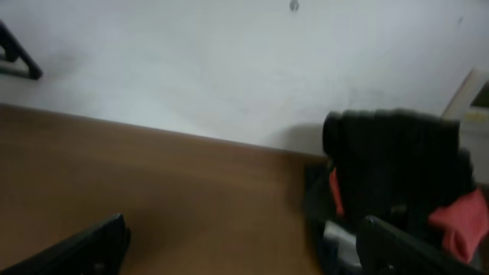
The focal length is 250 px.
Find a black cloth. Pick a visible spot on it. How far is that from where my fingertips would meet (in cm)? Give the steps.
Where the fingertips would meet: at (241, 227), depth: about 9.5 cm
Black cloth: at (403, 165), depth: about 33.4 cm
Ahead = object depth - fingertip depth = 33.4 - 9.5 = 23.9 cm
Right of the fingertips: about 21.8 cm
Down from the fingertips: about 0.4 cm
Total distance = sqrt(ahead^2 + right^2 + down^2) = sqrt(23.9^2 + 21.8^2 + 0.4^2) = 32.4 cm
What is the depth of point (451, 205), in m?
0.344
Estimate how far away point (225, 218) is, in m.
0.466
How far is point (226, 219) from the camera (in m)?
0.464
